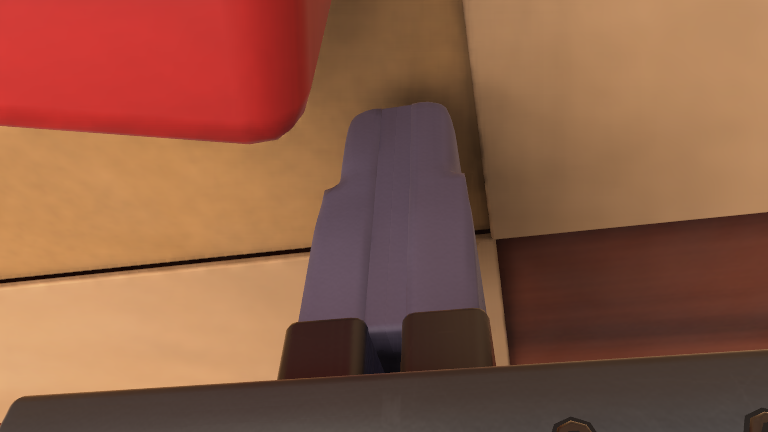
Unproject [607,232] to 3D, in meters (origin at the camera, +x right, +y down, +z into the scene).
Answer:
(0.060, 0.004, 0.161)

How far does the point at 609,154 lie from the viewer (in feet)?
0.436

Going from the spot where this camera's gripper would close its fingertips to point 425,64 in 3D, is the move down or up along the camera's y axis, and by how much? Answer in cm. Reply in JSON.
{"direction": "up", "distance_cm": 2.2}

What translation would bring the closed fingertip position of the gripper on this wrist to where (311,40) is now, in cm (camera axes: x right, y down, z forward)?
(-1.6, -1.3, -5.5)

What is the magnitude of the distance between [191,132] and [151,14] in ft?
0.054

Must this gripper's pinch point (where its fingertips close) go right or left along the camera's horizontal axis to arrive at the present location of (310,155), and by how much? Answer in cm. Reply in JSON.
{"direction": "left", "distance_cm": 2.4}

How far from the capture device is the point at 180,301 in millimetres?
183

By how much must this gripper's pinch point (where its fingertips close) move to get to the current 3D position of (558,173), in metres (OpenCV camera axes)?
(0.034, -0.001, 0.007)

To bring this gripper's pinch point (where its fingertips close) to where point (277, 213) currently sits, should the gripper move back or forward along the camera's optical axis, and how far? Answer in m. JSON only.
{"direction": "forward", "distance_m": 0.026}

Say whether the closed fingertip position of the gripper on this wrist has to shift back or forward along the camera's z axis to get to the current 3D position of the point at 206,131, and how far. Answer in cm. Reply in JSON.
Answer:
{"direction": "back", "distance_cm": 5.6}

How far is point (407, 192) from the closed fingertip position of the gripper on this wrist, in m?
0.032

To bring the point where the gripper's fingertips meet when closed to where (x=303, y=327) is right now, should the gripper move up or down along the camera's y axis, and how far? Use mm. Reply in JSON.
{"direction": "down", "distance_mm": 24}

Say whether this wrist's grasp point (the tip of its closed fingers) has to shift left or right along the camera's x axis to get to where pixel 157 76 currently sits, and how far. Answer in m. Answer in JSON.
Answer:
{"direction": "left", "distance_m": 0.032}

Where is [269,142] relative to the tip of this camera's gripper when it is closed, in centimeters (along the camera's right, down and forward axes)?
(-3.3, -0.8, 0.9)

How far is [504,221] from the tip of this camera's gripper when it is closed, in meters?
0.032

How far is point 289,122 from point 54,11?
28 mm

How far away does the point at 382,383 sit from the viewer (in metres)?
0.068

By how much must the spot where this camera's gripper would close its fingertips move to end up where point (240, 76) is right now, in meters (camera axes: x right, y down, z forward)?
(-0.023, -0.007, -0.062)

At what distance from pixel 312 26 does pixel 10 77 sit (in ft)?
0.118

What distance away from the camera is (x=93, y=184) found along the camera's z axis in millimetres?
153
